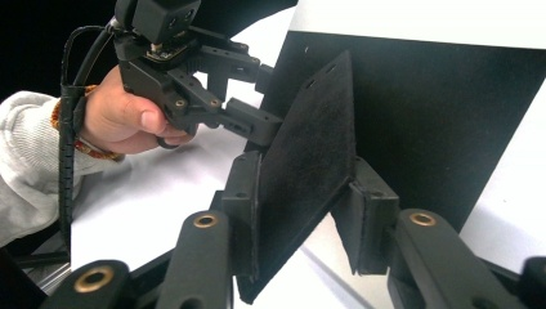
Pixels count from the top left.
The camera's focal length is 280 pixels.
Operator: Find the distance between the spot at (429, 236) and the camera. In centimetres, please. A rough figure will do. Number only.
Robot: 6
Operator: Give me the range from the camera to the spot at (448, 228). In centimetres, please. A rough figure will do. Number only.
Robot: 6
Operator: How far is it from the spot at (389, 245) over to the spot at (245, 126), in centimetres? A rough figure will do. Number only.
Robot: 14
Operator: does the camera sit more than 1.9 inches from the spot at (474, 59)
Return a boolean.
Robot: True
